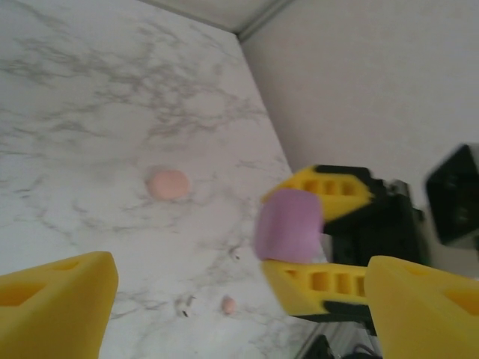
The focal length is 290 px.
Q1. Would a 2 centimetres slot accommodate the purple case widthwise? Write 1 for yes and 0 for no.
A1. 0

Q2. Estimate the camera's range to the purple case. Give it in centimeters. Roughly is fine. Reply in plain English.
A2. Relative to the camera, the purple case sits at a depth of 15 centimetres.

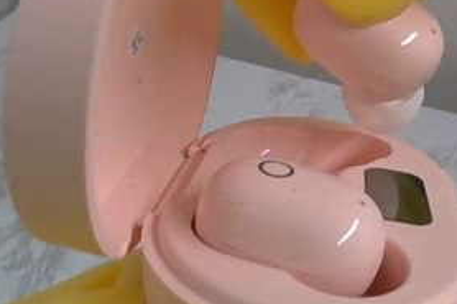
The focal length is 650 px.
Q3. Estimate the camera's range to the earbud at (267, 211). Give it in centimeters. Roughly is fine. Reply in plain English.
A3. Relative to the camera, the earbud at (267, 211) sits at a depth of 7 centimetres.

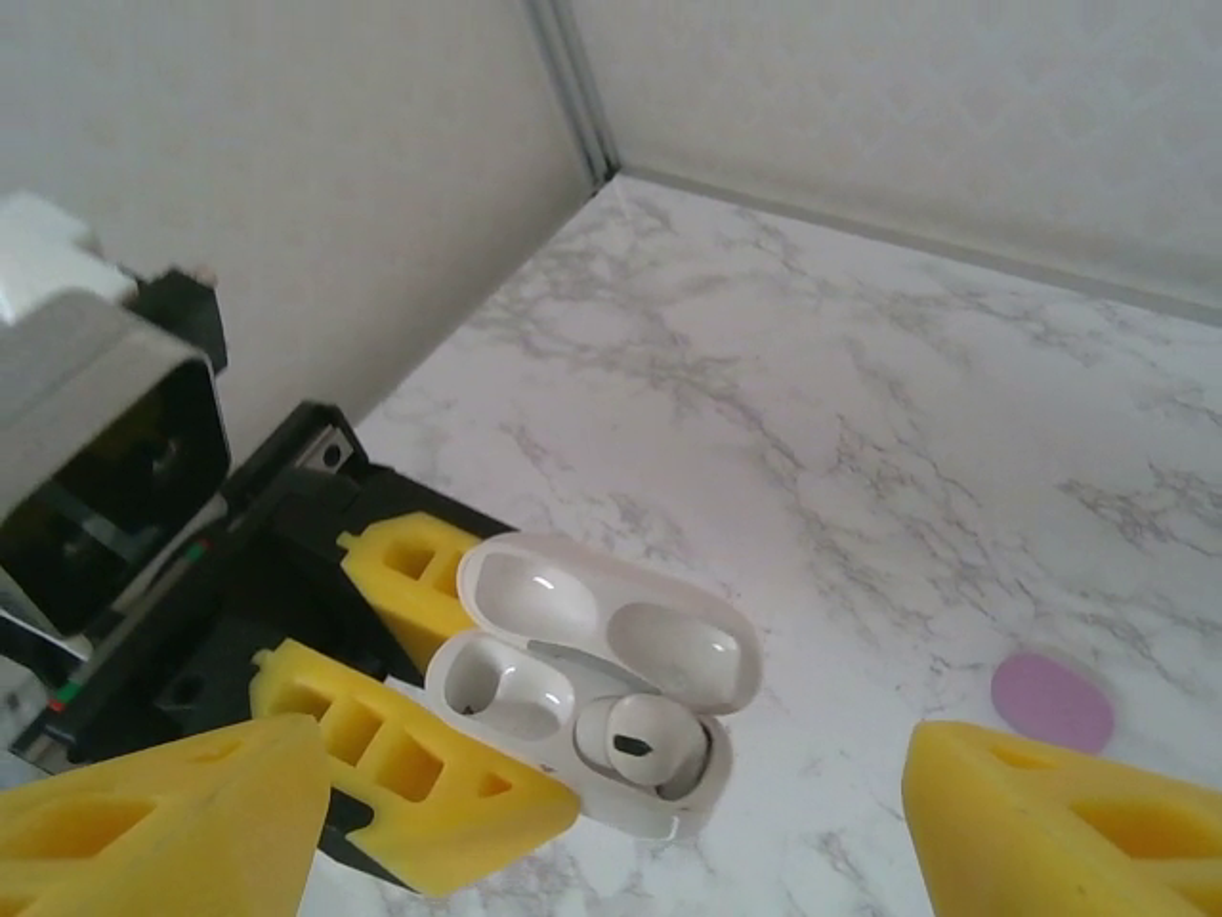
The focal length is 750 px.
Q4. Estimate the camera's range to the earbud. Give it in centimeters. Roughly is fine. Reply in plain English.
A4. Relative to the camera, the earbud sits at a depth of 13 centimetres.

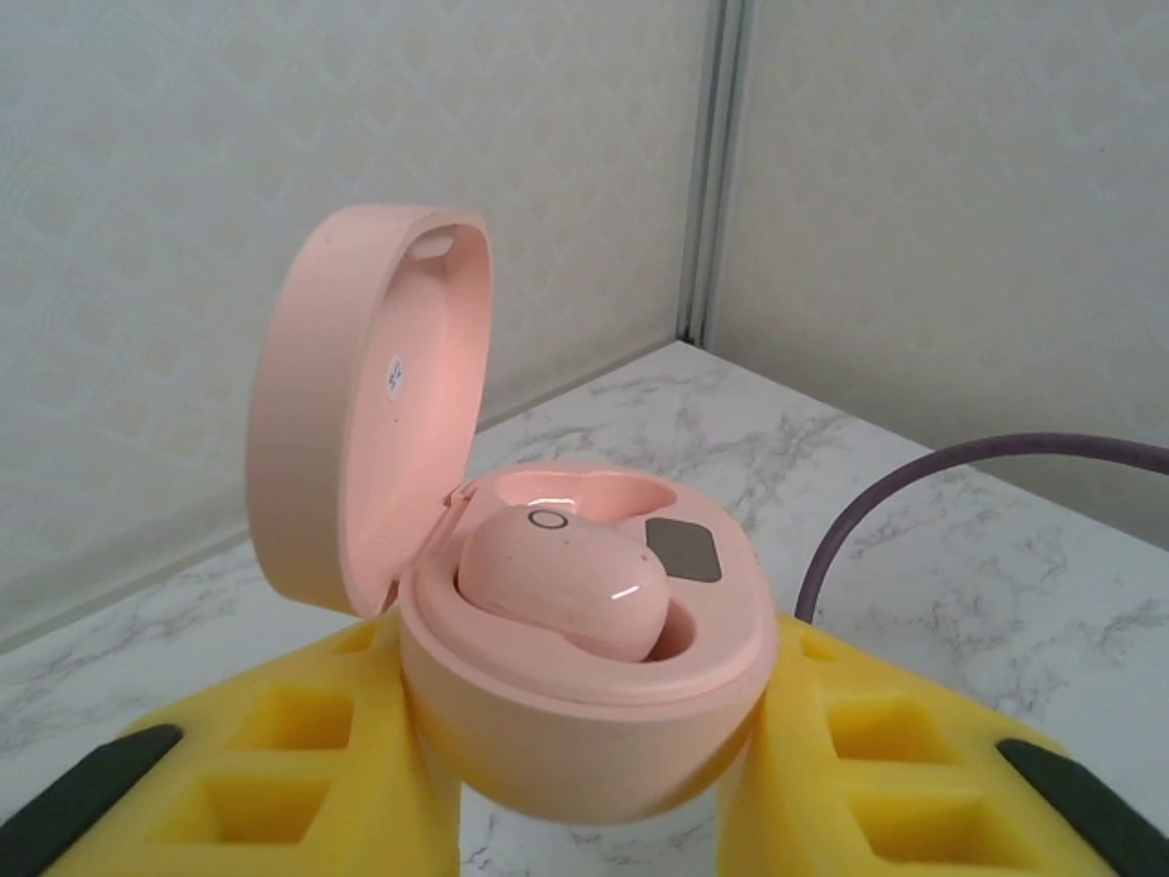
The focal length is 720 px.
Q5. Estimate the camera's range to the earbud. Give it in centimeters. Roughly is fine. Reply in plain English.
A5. Relative to the camera, the earbud sits at a depth of 7 centimetres.

